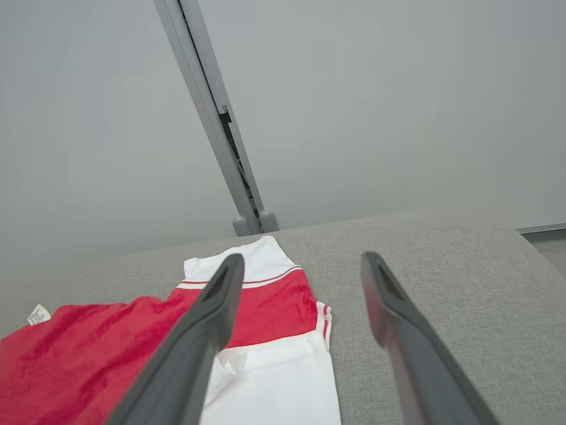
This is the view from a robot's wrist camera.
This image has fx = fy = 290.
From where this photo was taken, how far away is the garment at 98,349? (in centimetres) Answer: About 30 centimetres
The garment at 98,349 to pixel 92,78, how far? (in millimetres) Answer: About 528 millimetres
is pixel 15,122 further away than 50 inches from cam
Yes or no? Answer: No
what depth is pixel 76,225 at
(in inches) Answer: About 31 inches
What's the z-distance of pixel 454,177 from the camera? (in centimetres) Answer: About 66 centimetres
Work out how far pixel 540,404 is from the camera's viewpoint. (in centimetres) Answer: About 19 centimetres
